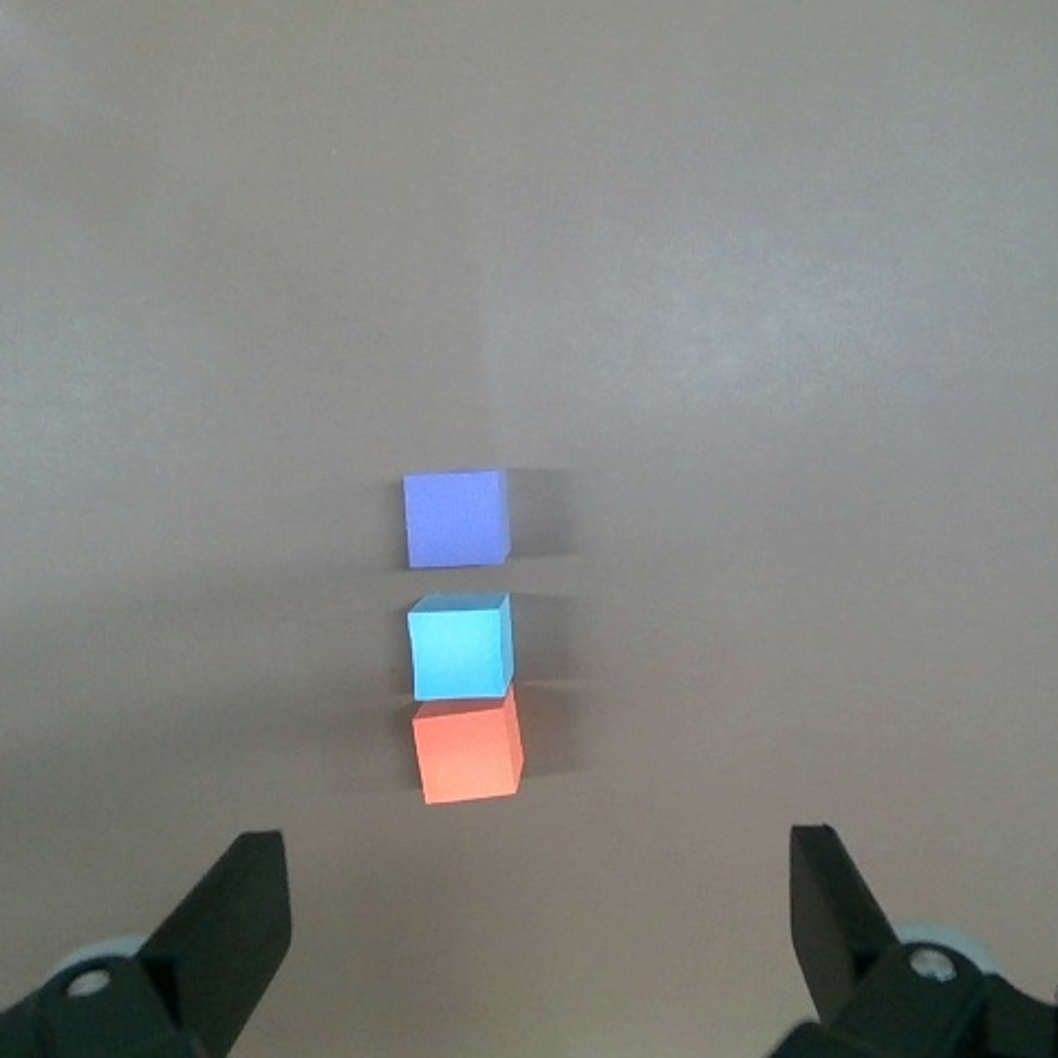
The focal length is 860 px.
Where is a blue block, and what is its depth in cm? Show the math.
Position in the image: (455, 512)
Edge pixels: (406, 521), (507, 516)
Apparent size = √((507 - 406)² + (521 - 516)²) = 101 px
True size ≈ 6.5 cm
Depth = focal length × true size / apparent size = 860 × 6.5 / 101 = 55.3 cm
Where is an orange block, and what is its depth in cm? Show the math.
Position in the image: (470, 737)
Edge pixels: (417, 755), (519, 739)
Apparent size = √((519 - 417)² + (755 - 739)²) = 103 px
True size ≈ 6.8 cm
Depth = focal length × true size / apparent size = 860 × 6.8 / 103 = 56.8 cm
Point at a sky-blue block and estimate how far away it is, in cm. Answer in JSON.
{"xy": [461, 633], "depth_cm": 55.5}
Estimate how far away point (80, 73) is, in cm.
56.7
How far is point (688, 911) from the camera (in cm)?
64.5
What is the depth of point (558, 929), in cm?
64.8
